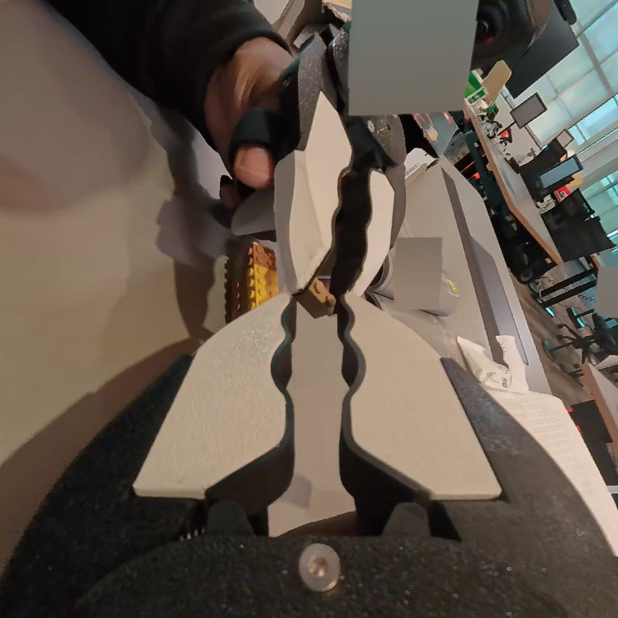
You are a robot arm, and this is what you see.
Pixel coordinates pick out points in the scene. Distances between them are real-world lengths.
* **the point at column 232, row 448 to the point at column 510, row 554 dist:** 51 mm
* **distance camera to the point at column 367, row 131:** 187 mm
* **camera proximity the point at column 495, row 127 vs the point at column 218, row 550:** the point at column 218, row 550
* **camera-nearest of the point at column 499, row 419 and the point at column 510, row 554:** the point at column 510, row 554
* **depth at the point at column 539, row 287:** 4778 mm
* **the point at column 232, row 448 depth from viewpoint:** 69 mm
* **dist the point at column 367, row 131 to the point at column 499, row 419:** 161 mm
